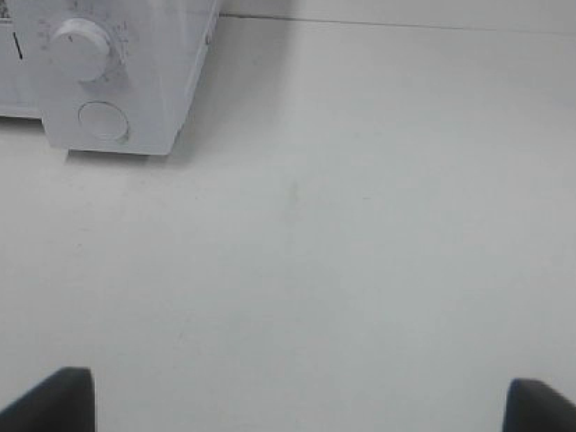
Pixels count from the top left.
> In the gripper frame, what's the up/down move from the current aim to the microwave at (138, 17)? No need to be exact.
About 5 centimeters up.
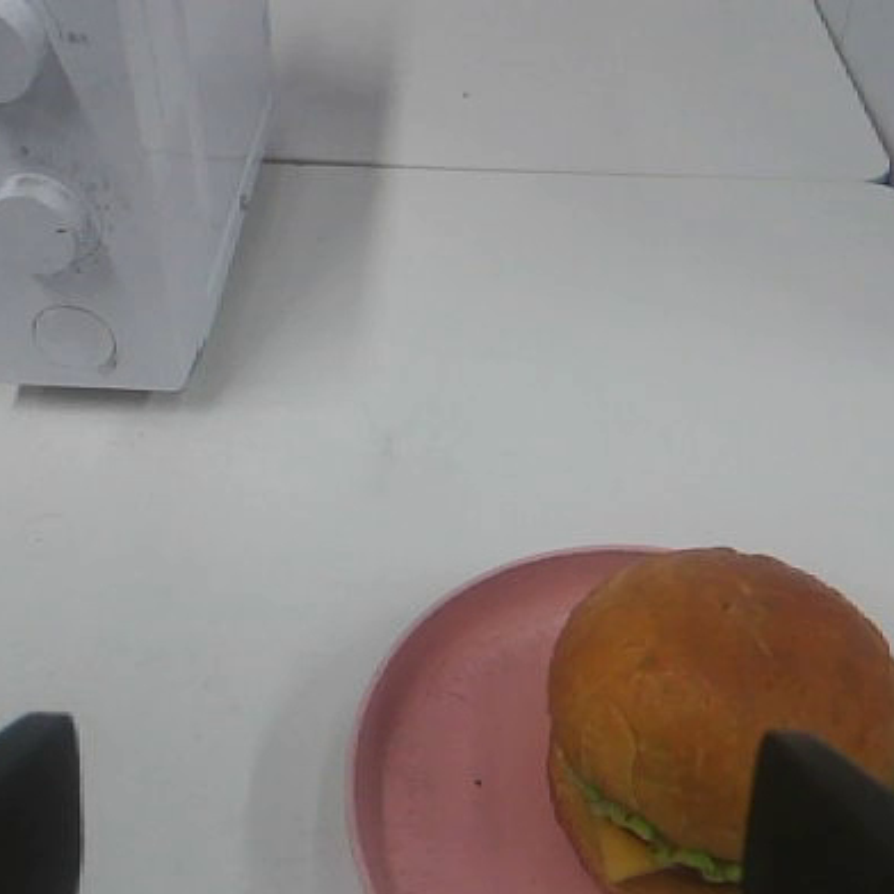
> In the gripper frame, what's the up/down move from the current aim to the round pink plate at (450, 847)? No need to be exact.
About 17 centimeters down.
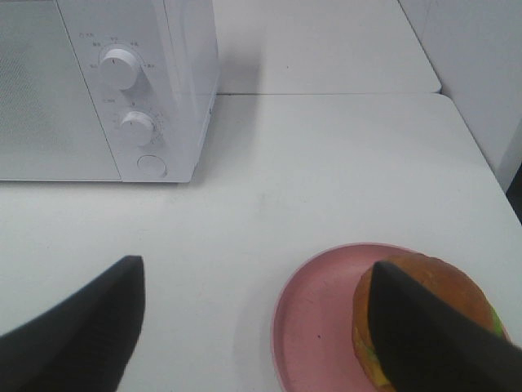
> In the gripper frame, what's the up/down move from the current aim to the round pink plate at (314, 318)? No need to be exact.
About 19 centimeters down.
